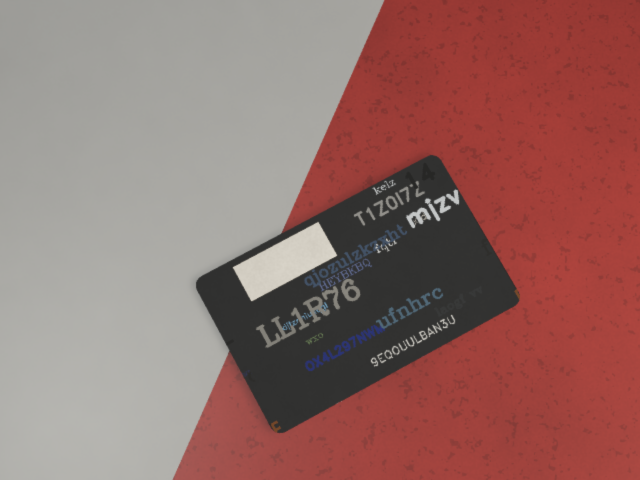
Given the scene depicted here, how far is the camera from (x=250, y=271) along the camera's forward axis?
1.411 feet

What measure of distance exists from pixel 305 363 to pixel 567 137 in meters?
0.11

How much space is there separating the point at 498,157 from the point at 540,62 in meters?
0.04

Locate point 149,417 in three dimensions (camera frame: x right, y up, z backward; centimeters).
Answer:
(-5.1, -5.3, -42.1)

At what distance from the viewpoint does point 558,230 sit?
435 mm

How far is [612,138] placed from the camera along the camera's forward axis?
442 mm

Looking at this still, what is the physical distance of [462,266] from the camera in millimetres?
431

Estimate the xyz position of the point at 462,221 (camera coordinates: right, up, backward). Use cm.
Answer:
(4.4, 0.6, -43.4)

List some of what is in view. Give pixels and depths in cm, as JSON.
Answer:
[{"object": "card", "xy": [356, 293], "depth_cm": 42.9}]

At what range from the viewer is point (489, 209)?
43.7 centimetres

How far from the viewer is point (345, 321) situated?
1.401ft

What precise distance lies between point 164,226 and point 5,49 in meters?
0.08

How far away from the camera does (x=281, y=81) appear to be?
1.459 feet

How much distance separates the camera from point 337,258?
43.1cm

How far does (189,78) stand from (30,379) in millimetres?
106
